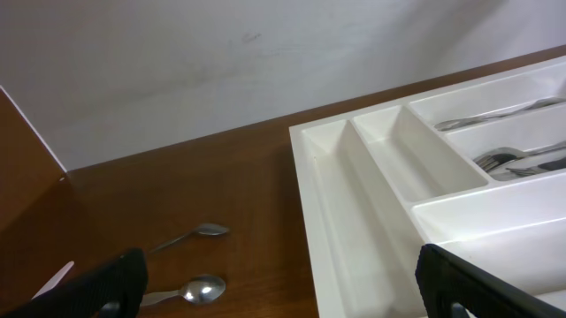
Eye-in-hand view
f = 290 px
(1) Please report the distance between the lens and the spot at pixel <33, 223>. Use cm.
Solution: About 50.0 centimetres.
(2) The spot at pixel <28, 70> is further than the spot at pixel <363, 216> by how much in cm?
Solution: About 23.3 centimetres.
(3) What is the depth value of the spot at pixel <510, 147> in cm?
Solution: About 34.1 centimetres.
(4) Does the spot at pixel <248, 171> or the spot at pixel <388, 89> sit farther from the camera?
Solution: The spot at pixel <388, 89>.
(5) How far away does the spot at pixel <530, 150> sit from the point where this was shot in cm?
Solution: About 33.7 centimetres.
